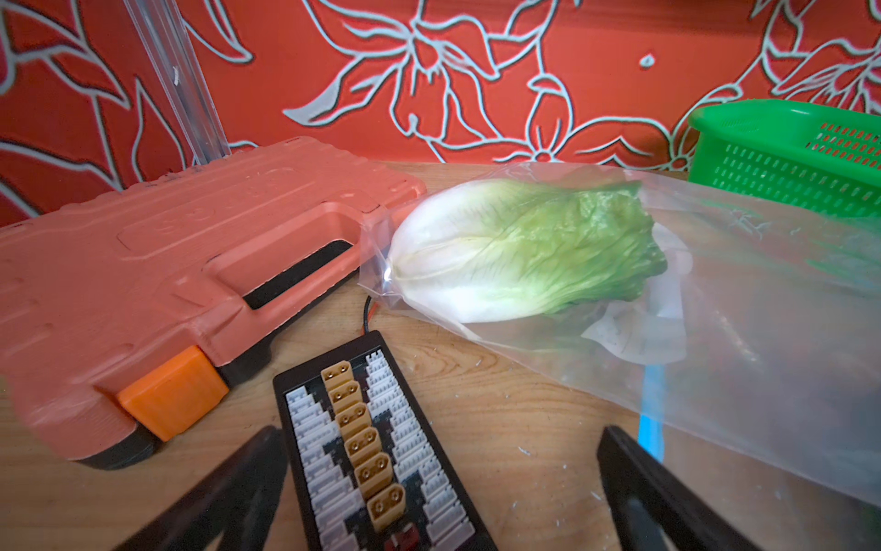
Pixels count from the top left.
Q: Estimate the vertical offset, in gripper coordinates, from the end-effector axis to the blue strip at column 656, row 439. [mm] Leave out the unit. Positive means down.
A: 79
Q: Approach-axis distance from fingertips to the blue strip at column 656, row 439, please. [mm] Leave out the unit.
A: 57
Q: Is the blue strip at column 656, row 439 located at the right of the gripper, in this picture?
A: yes
